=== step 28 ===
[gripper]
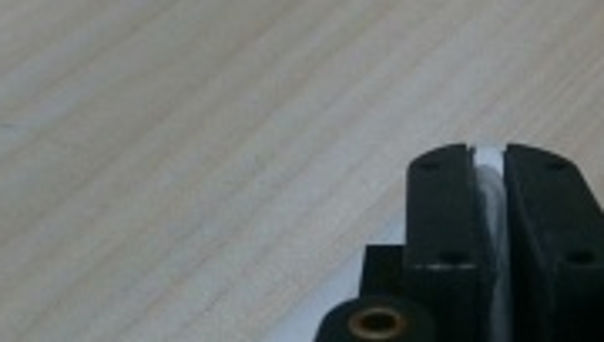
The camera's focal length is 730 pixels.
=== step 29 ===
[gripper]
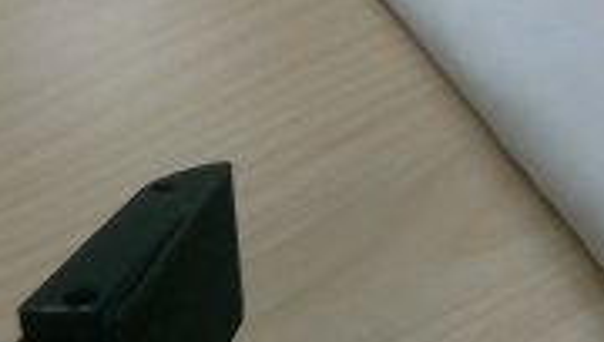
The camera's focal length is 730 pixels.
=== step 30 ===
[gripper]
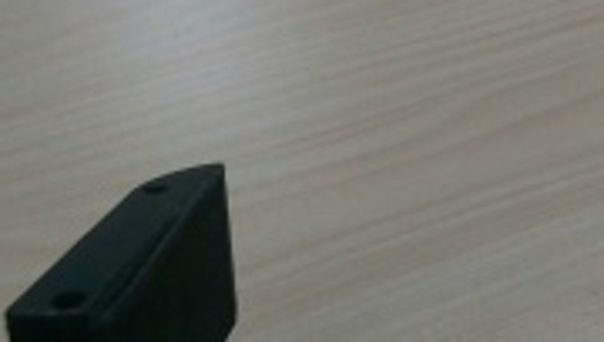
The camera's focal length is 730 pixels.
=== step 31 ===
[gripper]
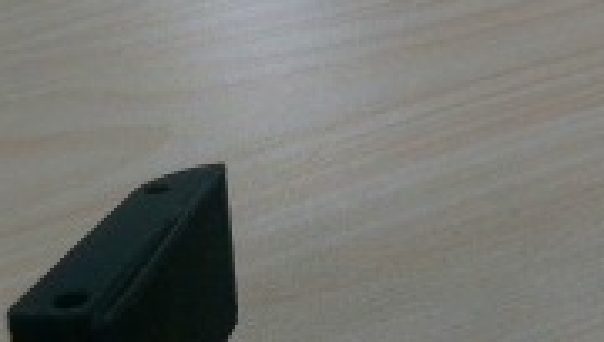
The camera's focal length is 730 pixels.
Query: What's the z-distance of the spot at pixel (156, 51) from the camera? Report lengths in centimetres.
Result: 21.1 cm.
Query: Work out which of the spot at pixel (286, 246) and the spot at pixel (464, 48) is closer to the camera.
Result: The spot at pixel (286, 246).
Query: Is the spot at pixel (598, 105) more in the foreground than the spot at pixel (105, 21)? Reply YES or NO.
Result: YES.
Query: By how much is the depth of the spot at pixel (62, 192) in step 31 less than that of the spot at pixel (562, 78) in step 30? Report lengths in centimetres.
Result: 7.5 cm.
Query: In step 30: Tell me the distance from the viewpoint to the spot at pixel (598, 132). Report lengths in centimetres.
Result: 23.2 cm.
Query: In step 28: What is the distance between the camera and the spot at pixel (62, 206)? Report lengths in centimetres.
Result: 17.6 cm.
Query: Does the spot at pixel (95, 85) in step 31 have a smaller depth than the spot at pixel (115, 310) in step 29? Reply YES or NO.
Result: NO.
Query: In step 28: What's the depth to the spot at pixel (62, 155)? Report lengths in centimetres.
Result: 18.1 cm.
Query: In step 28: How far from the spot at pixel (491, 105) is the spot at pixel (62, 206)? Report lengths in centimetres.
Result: 10.5 cm.
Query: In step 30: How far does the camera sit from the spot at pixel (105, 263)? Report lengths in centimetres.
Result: 7.8 cm.
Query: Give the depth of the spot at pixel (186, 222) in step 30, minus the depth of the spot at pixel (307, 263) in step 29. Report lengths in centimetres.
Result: -11.0 cm.
